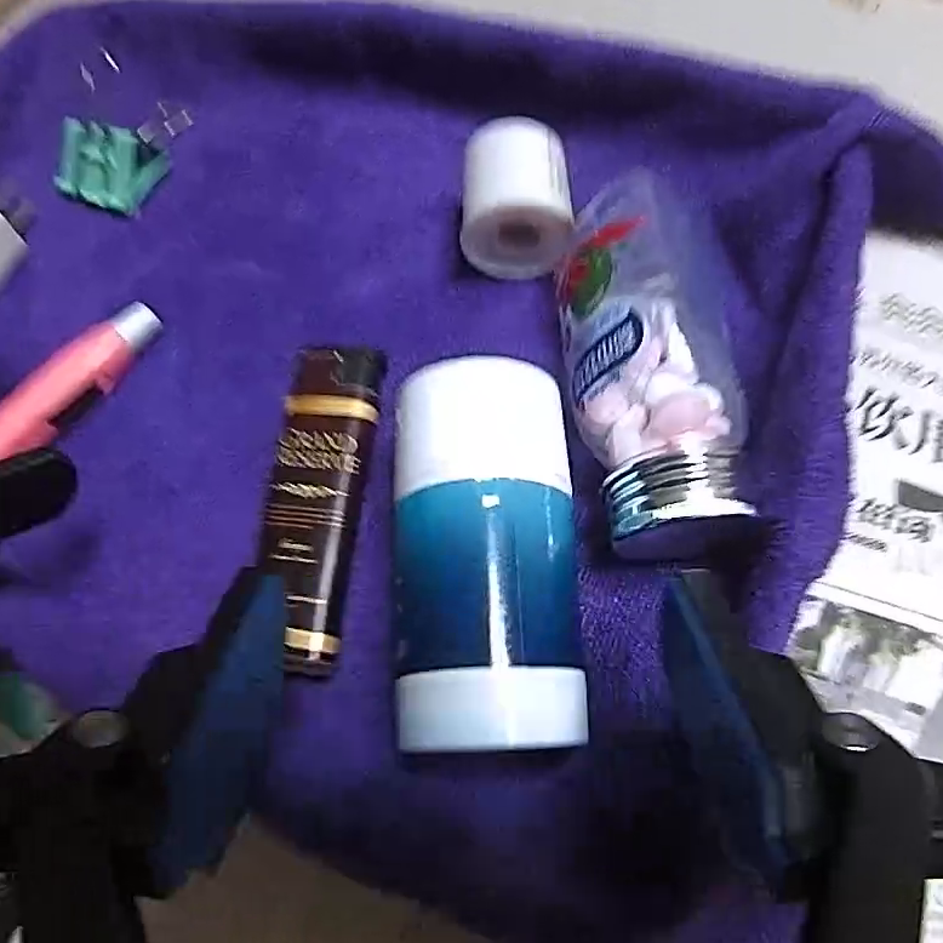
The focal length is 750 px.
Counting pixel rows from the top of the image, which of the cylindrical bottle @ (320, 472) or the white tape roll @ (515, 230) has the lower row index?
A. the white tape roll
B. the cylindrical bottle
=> A.
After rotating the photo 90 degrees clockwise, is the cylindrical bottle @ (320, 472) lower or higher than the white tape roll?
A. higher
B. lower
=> A.
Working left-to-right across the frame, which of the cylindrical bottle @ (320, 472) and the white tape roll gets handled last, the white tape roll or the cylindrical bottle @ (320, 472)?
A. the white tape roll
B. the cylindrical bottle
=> A.
